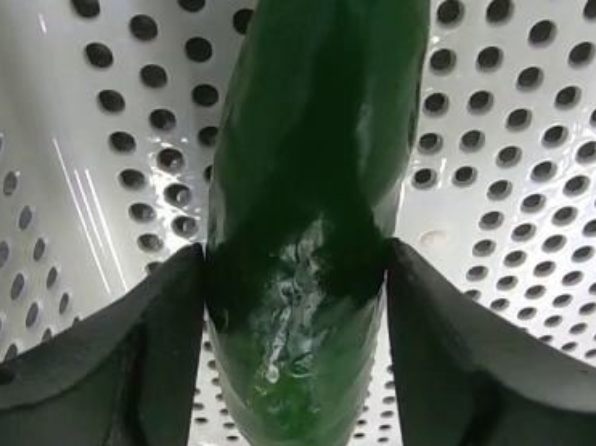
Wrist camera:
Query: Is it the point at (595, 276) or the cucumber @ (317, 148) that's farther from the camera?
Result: That would be the point at (595, 276).
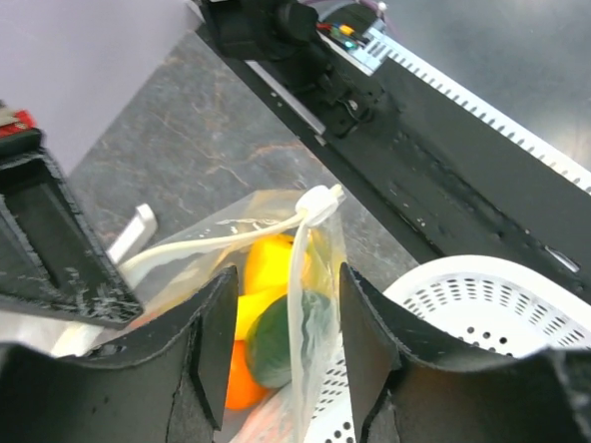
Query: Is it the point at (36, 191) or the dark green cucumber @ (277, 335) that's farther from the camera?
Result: That would be the dark green cucumber @ (277, 335).
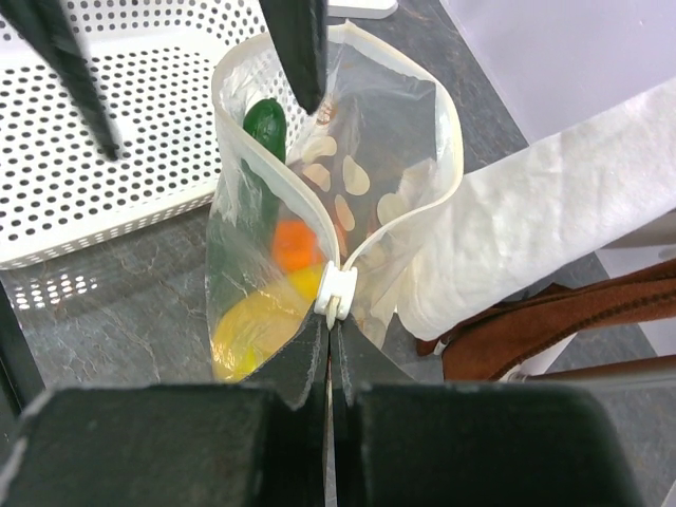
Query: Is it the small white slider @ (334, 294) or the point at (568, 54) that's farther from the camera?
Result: That would be the point at (568, 54).
